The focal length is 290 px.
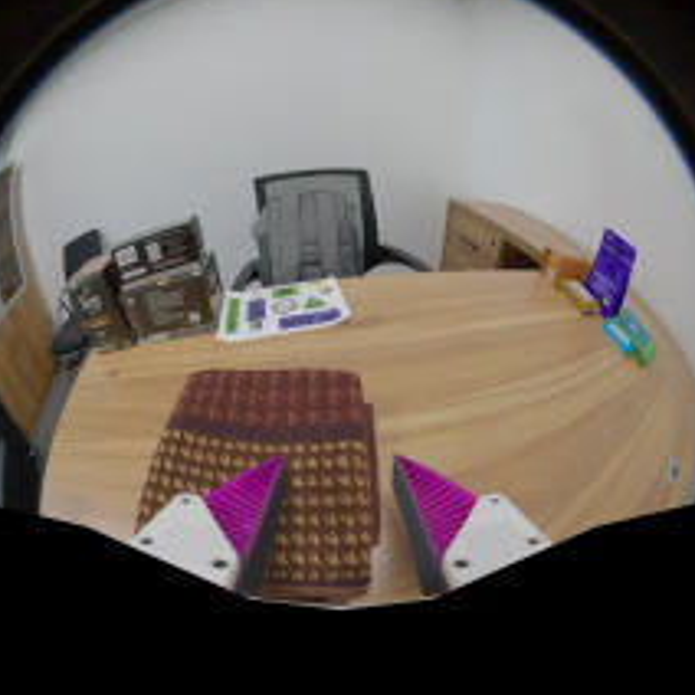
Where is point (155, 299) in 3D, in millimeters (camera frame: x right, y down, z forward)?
(-266, -67, 331)

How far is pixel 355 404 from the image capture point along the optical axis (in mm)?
255

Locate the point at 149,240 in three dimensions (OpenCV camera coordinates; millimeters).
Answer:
(-254, -138, 284)

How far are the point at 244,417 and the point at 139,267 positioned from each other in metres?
0.259

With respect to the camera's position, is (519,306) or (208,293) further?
(519,306)

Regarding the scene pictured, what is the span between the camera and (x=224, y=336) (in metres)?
0.378

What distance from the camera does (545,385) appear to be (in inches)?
12.19

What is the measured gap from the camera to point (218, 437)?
224mm

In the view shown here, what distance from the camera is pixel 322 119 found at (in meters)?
1.087

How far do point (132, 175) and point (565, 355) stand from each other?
184.4 centimetres

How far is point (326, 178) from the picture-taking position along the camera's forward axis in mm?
885

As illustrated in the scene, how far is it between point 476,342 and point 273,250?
634mm

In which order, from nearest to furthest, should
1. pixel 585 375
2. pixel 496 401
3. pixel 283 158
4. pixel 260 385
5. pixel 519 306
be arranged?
pixel 260 385, pixel 496 401, pixel 585 375, pixel 519 306, pixel 283 158

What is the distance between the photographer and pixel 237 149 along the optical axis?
108.7 cm

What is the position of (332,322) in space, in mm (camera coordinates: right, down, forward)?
(-20, -35, 401)

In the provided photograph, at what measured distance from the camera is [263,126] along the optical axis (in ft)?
3.417

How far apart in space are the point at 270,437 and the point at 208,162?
146.3cm

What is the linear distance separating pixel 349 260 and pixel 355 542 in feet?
2.597

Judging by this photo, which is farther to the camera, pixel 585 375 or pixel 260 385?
pixel 585 375

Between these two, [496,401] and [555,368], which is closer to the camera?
[496,401]

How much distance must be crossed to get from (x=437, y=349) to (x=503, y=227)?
31.18 inches

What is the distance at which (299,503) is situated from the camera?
7.60 inches

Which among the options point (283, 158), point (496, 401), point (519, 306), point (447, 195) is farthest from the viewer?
point (447, 195)
